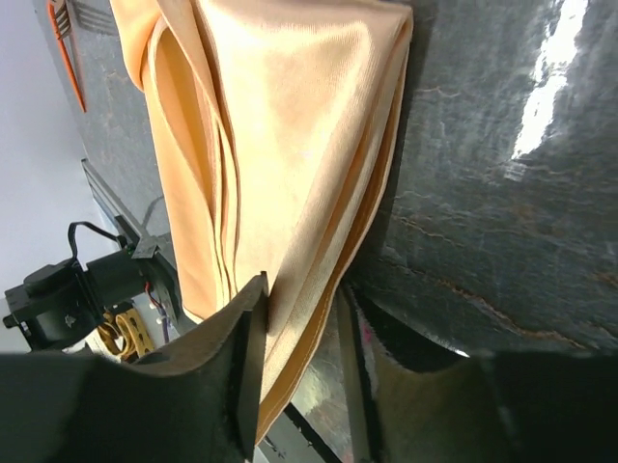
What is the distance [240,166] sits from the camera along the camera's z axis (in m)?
0.169

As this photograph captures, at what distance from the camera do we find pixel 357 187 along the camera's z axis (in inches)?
4.37

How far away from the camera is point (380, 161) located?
110 millimetres

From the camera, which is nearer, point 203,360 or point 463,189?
point 203,360

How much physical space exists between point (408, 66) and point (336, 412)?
0.590ft

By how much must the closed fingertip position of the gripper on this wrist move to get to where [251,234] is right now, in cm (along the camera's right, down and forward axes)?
(-2.5, -2.0, 3.5)

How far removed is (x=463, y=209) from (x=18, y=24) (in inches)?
27.72

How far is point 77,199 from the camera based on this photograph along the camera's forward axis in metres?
0.706

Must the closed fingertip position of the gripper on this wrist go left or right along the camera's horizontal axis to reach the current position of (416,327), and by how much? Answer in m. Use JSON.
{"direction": "right", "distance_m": 0.040}

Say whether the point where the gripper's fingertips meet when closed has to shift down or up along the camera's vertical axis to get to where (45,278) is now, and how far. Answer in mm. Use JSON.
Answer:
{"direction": "down", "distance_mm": 28}

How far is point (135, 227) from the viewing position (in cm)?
48.3

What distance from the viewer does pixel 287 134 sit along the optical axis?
0.132m

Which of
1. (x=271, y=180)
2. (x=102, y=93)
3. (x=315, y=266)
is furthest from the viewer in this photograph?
(x=102, y=93)

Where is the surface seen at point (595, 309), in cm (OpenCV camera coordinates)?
(6.3, 1.7, 8.1)

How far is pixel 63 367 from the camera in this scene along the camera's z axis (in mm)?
34

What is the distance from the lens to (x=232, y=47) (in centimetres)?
13.5

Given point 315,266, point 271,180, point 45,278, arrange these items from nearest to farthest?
point 315,266 → point 271,180 → point 45,278

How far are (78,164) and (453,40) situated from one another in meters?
0.750

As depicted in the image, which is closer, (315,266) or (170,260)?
(315,266)

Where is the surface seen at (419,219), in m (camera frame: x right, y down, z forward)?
(0.033, -0.004, 0.111)

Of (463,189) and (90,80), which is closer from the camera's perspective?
(463,189)

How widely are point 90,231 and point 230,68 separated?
28.59 inches

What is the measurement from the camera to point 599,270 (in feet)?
0.255

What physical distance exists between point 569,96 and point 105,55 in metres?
0.342

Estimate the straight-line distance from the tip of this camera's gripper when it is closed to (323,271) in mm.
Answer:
23

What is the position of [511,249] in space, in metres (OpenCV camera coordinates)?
(0.050, 0.004, 0.092)
